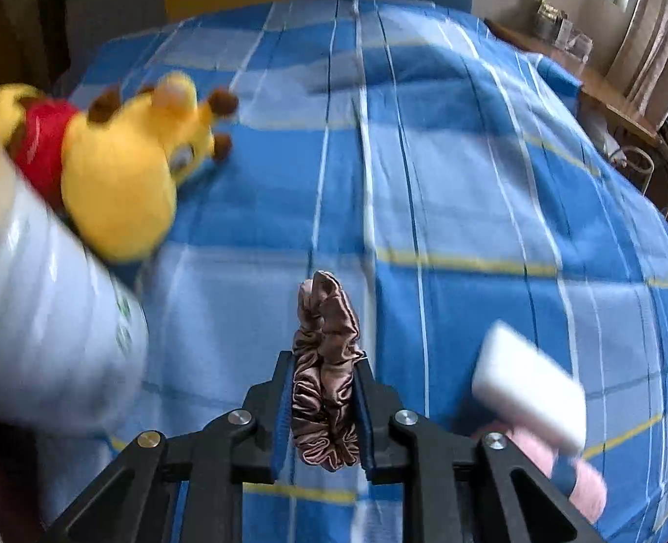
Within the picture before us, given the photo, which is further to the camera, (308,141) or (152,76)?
(152,76)

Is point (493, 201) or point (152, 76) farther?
point (152, 76)

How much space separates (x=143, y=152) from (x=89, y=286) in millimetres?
87

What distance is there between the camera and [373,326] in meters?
0.18

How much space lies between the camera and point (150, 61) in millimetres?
333

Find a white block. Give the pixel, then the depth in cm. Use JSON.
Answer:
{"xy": [529, 388], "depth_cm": 13.4}

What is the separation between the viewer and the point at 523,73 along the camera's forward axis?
1.153 ft

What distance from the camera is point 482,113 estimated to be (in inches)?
10.50

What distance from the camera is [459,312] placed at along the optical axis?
19.2 cm

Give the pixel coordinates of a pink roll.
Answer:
[568,471]

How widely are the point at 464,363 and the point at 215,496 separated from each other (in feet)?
0.56

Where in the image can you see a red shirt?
[47, 144]

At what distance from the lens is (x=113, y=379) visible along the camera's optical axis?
0.13m

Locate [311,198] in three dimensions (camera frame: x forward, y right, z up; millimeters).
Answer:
(230, -18, 57)

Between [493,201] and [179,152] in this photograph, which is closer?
[179,152]

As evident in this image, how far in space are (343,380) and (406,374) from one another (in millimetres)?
84

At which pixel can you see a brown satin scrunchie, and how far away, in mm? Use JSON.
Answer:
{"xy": [326, 374], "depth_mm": 104}

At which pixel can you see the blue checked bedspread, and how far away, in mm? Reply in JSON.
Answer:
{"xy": [451, 174], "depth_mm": 248}

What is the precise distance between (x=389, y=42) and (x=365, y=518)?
1.600ft

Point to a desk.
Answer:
[621,100]

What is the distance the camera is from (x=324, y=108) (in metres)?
0.30

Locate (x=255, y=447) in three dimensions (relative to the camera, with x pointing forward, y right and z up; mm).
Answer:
(68, -20, -46)

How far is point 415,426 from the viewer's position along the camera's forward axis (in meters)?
0.07
